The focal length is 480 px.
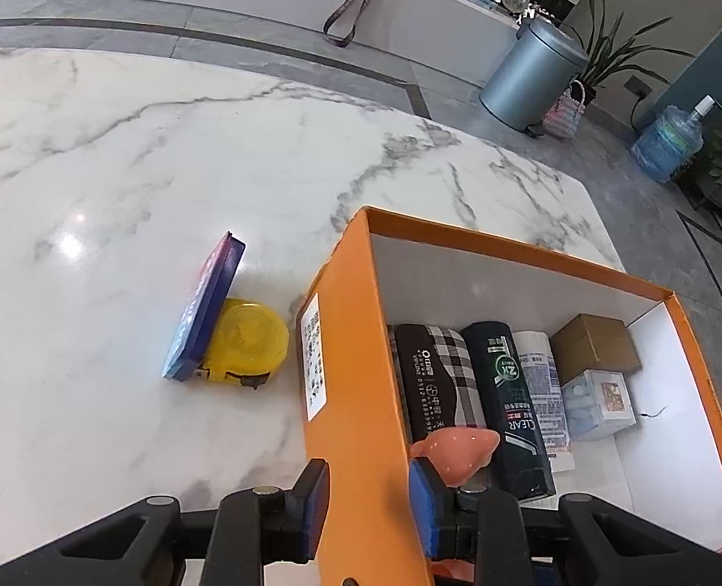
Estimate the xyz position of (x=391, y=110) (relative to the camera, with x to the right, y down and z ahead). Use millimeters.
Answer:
(33, -206, 518)

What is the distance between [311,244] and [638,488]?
1.083 feet

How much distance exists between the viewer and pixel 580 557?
70 mm

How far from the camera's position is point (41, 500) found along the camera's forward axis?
18.7 cm

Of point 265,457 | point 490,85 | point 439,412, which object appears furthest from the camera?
point 490,85

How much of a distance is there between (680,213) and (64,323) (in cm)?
254.6

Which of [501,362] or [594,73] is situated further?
[594,73]

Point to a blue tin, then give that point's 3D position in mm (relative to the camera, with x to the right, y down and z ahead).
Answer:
[206, 308], at (-82, 7, 249)

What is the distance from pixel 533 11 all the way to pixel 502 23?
20.5 cm

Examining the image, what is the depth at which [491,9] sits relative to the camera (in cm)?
147.2

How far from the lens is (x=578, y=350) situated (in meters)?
0.34

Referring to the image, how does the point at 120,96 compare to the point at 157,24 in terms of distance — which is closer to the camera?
the point at 120,96

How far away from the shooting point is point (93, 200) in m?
0.30

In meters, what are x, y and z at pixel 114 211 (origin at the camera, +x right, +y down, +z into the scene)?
(-0.170, -0.061, 0.303)

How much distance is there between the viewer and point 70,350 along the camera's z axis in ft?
0.78

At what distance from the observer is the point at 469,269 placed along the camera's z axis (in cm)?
28.0

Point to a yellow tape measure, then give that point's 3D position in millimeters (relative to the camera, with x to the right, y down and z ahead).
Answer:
(248,341), at (-63, 26, 268)

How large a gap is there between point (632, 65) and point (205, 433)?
6.781 feet

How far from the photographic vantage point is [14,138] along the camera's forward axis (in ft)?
1.00
